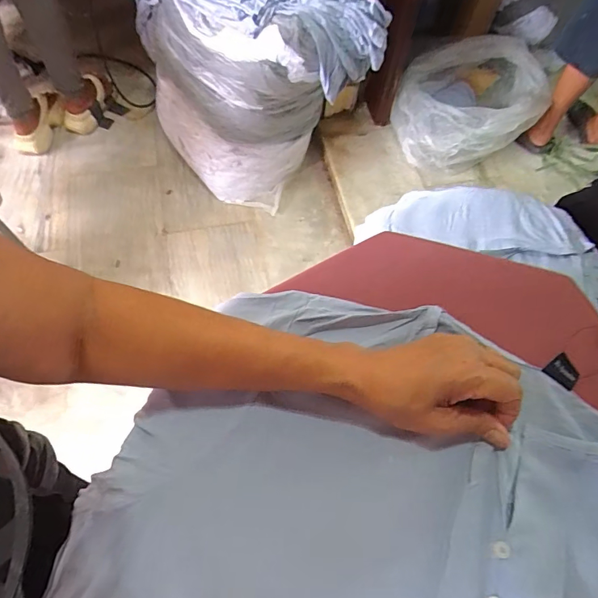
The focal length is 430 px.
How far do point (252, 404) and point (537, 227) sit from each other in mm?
545

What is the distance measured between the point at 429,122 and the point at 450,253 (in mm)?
1179

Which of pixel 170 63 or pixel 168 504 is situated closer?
pixel 168 504

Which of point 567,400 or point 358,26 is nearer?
point 567,400

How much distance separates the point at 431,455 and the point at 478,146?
1402mm

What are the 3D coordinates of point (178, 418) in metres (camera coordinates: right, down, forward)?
(-0.096, 0.095, 0.343)

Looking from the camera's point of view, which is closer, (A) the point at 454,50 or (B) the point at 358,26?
(B) the point at 358,26

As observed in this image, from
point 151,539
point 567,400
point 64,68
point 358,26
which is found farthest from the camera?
point 64,68

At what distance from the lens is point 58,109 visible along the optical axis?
1518 mm

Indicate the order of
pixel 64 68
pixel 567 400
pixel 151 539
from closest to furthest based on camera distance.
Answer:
pixel 151 539
pixel 567 400
pixel 64 68

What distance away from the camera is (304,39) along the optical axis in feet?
3.354

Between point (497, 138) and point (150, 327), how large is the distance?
1.485 m

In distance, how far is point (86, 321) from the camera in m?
0.294

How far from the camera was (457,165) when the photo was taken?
4.954 ft

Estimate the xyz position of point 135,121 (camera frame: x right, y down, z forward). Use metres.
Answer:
(-0.604, -0.657, 1.590)

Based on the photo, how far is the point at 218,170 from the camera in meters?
1.387

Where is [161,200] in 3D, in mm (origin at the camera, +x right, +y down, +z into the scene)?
(-471, -337, 1475)

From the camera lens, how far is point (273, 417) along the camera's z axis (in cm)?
34.2

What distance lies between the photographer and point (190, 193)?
146.9cm

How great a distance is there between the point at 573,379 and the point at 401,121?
1351mm

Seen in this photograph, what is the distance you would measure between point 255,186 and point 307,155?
23.9cm

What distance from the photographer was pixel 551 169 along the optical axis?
160.5 centimetres

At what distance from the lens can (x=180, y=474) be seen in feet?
1.051
